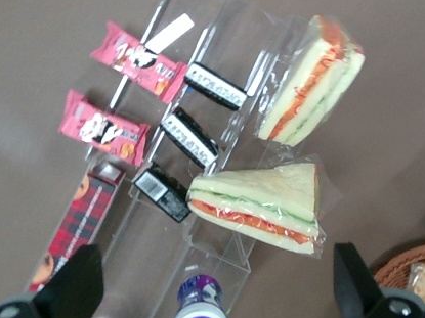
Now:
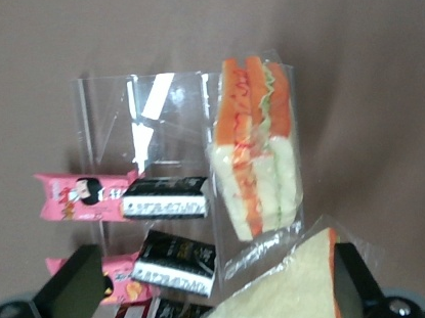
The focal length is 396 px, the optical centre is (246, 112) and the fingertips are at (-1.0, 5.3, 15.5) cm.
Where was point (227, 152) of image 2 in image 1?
[326, 48]
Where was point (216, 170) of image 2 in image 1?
[306, 59]
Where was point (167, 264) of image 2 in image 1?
[191, 128]
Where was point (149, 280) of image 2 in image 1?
[168, 134]
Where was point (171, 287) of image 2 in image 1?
[182, 147]
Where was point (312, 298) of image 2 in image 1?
[299, 186]
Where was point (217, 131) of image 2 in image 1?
[321, 36]
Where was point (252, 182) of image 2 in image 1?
[315, 83]
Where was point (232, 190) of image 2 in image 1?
[299, 82]
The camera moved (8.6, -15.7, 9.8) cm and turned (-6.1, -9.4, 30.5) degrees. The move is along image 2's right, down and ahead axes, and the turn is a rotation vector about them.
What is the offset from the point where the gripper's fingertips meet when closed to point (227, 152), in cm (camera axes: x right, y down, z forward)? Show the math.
Same point in image 1: (326, 48)
Lens distortion: small
Corrected for the turn = (326, 48) rotated by (6.1, 9.4, -30.5) degrees = (338, -50)
Disparity in y = -50 - 152 = -202 px
Pixels from centre = -50 - 112 = -162 px
Depth = (focal length × move down - pixels from centre × move ahead) / disparity = (396 × (-15.7) - (-162) × 9.8) / (-202) = (-6217.2 - (-1587.6)) / (-202) = -4629.6 / (-202) = 22.9 cm
Right of the camera = (x - centre x) × depth / focal length = (227 - 246) × 22.9 / 396 = -1.1 cm
Down from the camera = (y - centre y) × depth / focal length = (152 - 112) × 22.9 / 396 = 2.3 cm
From the fingertips = (right, down, depth) - fingertips = (-1.1, 2.3, 22.9) - (-1.0, 5.3, 15.5) = (-0.1, -3.0, 7.4) cm
Is that point where the fingertips would close? no
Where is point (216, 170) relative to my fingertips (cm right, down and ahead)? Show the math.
Same point in image 1: (306, 59)
Lens distortion: small
Corrected for the turn = (306, 59) rotated by (6.1, 9.4, -30.5) degrees = (325, -27)
Disparity in y = -27 - 170 = -197 px
Pixels from centre = -27 - 112 = -139 px
Depth = (focal length × move down - pixels from centre × move ahead) / disparity = (396 × (-15.7) - (-139) × 9.8) / (-197) = (-6217.2 - (-1362.2)) / (-197) = -4855 / (-197) = 24.6 cm
Right of the camera = (x - centre x) × depth / focal length = (216 - 246) × 24.6 / 396 = -1.9 cm
Down from the camera = (y - centre y) × depth / focal length = (170 - 112) × 24.6 / 396 = 3.6 cm
From the fingertips = (right, down, depth) - fingertips = (-1.9, 3.6, 24.6) - (-1.0, 5.3, 15.5) = (-0.9, -1.7, 9.1) cm
Is that point where the fingertips would close? no
